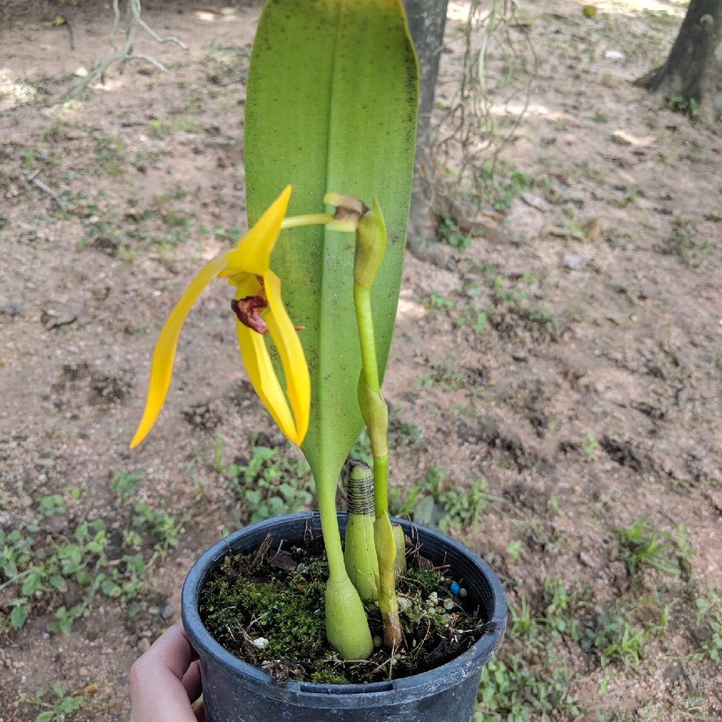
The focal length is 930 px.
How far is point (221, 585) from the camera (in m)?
0.43
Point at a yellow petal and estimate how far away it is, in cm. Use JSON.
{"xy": [170, 345], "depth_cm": 30.5}
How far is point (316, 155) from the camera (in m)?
0.36
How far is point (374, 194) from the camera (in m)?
0.37
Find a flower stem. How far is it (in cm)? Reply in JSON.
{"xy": [376, 415], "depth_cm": 34.7}
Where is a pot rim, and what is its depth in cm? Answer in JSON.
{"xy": [313, 690], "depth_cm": 35.6}
